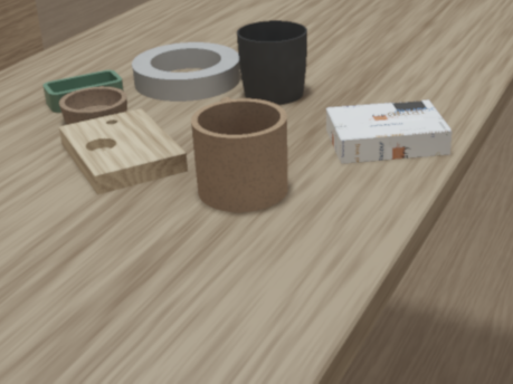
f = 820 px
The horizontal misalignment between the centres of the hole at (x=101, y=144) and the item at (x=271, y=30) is 20.9 cm.
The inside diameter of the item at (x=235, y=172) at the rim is 6.5 cm.
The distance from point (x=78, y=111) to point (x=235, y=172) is 22.0 cm.
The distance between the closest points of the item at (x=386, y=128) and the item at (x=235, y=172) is 5.4 cm.
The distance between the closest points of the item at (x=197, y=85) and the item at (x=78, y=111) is 3.7 cm.
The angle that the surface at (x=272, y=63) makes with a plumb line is 2°.
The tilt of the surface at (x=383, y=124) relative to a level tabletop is 0°.
